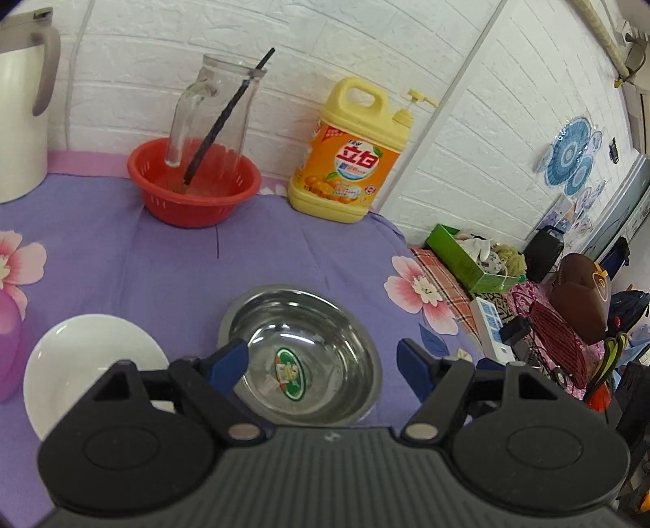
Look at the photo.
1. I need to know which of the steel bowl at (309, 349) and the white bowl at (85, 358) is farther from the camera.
Looks like the steel bowl.
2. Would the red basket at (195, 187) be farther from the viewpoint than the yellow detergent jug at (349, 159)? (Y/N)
N
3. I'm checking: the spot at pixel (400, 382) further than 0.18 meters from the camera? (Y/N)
Y
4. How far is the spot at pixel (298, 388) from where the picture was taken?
Around 263 millimeters.
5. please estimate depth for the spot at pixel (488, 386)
Looks like 85 millimeters.
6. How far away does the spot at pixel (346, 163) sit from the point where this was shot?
Roughly 448 millimeters.
